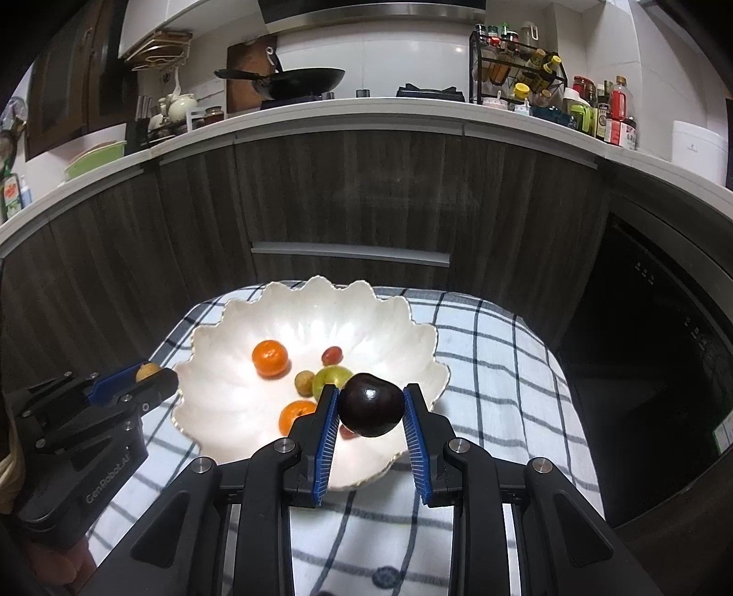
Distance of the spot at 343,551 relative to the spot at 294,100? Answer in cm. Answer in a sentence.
In the real scene, the spot at 294,100 and the spot at 343,551 are separated by 103.5 centimetres, point to point.
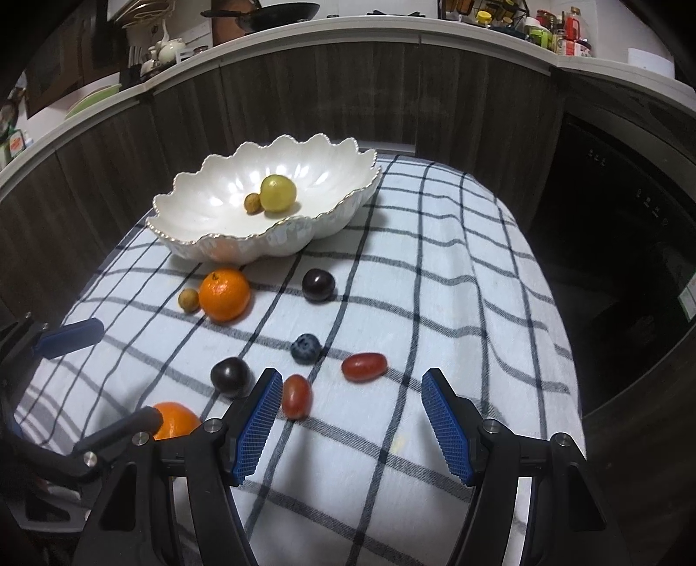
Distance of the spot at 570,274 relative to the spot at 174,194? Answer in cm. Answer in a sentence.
In the real scene, the spot at 174,194 and the spot at 570,274 are separated by 83.1 centimetres, point to point.
